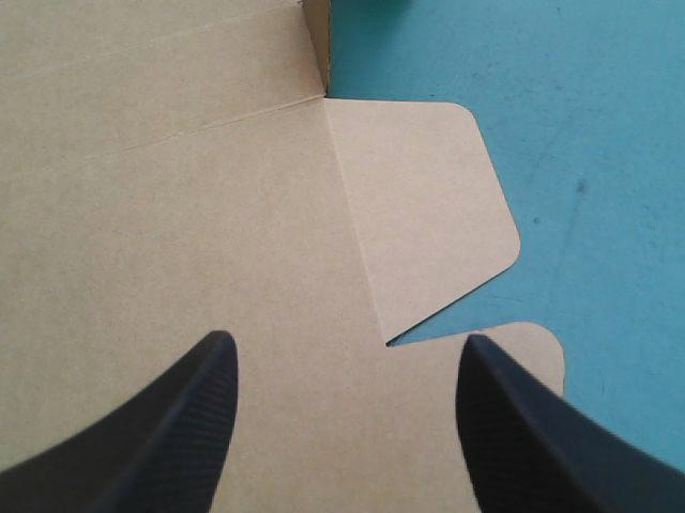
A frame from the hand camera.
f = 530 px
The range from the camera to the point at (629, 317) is 0.306m.
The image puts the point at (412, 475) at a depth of 0.291m.
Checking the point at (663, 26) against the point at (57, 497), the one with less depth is the point at (57, 497).
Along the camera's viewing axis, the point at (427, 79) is 0.380m out.
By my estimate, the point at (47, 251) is 0.365m from the camera.
